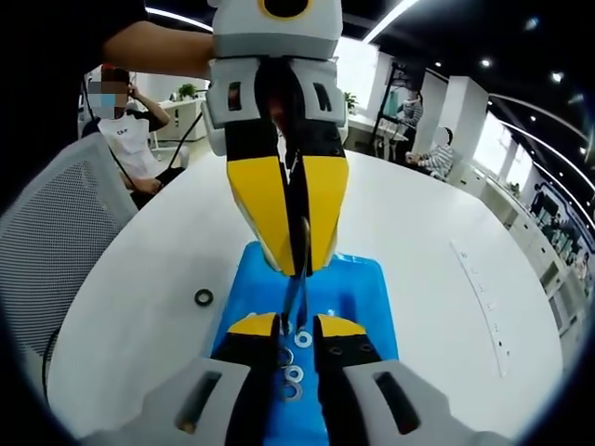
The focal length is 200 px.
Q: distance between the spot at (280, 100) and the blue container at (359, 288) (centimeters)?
17.3 cm.
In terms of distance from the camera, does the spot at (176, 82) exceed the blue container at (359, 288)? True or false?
True.
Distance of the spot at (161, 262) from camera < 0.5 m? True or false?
True.
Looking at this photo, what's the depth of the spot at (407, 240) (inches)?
11.7 in.
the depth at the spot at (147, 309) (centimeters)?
13.8 cm.
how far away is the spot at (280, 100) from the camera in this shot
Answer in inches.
3.8 in.
